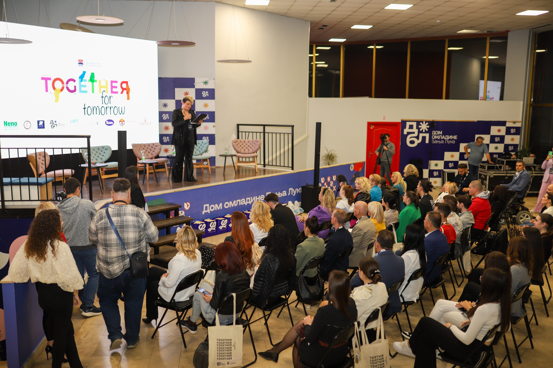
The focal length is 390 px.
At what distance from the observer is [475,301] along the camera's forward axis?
3723 millimetres

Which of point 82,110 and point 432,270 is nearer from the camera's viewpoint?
point 432,270

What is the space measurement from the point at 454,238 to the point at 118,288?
3.72 metres

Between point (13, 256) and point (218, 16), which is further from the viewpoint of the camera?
point (218, 16)

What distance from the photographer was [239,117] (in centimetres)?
1048

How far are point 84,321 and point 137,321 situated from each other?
861 mm

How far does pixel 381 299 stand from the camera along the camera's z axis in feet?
9.98

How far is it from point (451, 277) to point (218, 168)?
628cm

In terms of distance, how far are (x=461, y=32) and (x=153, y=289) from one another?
524 inches

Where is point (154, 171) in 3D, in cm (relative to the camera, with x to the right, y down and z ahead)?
(-241, -24, 768)

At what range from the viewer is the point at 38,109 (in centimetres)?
682

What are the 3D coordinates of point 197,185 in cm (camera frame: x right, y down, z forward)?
(-141, 3, 697)

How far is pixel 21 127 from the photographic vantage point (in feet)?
21.9

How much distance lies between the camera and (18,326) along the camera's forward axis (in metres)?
3.07

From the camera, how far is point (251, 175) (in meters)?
8.43

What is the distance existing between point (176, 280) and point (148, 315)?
0.79 m

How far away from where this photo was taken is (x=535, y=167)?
36.9 ft

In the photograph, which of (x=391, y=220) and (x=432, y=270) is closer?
(x=432, y=270)

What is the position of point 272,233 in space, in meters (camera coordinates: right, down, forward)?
(-0.04, 0.42, 3.34)

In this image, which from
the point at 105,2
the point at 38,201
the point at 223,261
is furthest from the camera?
the point at 105,2

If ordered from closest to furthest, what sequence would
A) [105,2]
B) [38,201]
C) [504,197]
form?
1. [38,201]
2. [504,197]
3. [105,2]

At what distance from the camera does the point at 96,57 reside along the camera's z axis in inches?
298

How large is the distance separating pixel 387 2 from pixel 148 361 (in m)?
9.45
